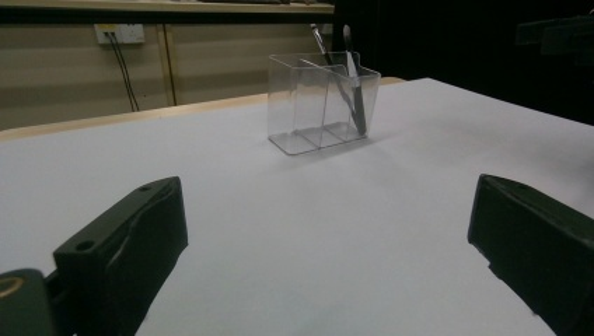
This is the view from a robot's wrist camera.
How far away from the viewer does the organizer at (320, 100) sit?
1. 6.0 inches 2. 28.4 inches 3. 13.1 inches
3.
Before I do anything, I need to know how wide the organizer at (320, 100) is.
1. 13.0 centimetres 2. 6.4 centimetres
1.
